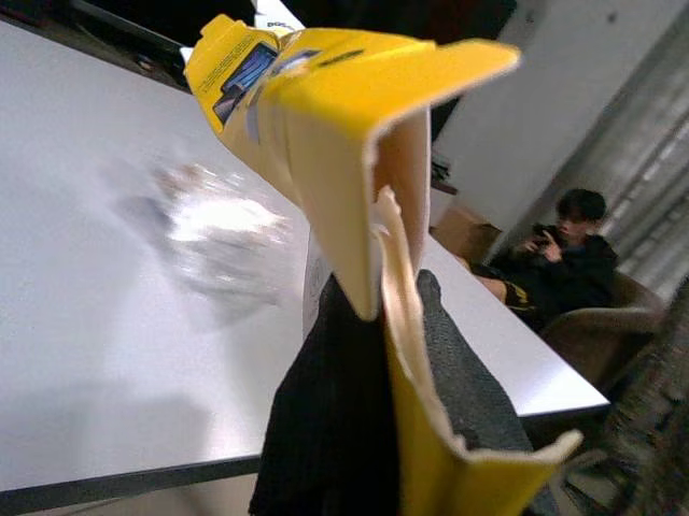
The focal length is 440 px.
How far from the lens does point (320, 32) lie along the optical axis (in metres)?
0.123

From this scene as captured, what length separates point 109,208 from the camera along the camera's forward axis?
13.20 inches

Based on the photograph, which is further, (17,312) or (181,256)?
(181,256)

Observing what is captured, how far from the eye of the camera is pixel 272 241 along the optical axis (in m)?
0.390

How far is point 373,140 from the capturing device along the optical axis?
6.3cm

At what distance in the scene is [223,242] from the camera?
0.346 m

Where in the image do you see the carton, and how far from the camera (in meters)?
(324, 119), 0.072 meters

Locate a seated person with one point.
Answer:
(560, 259)

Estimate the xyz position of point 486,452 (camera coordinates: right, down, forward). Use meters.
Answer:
(0.019, 0.027, 0.057)

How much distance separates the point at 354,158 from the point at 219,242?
0.295 m

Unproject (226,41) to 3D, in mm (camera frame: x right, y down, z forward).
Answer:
(-46, -82, 169)

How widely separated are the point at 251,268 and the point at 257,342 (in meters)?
0.077

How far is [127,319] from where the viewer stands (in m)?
0.252

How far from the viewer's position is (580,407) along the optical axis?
469 millimetres

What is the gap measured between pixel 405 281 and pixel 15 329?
0.740 ft

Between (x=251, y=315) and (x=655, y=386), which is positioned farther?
(x=655, y=386)

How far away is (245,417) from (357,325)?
19.3 cm

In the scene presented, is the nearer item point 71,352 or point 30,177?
point 71,352

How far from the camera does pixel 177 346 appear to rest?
255 mm
